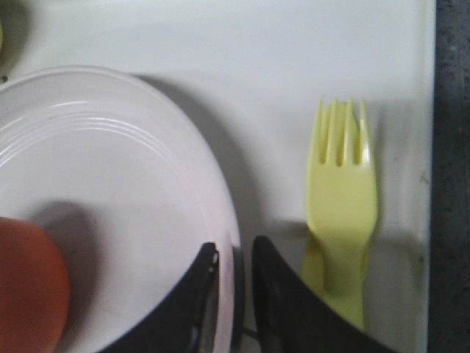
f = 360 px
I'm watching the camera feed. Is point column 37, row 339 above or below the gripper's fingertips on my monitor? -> below
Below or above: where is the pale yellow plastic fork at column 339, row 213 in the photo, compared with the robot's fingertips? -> above
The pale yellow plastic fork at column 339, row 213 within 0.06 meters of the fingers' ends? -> yes
